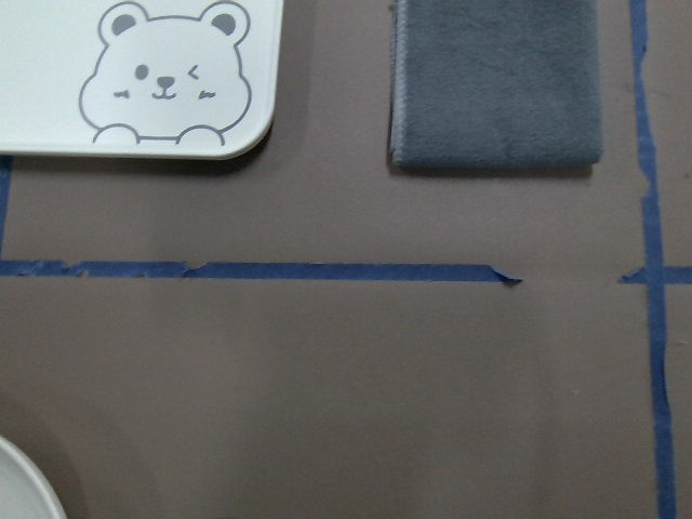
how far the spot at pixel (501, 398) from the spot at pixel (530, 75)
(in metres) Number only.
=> 0.186
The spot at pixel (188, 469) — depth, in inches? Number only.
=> 11.2
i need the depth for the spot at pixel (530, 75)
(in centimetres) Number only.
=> 29.1
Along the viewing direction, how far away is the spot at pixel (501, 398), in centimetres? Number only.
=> 27.7
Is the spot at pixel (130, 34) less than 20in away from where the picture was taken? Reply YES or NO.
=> YES.
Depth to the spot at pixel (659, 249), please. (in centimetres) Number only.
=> 28.2
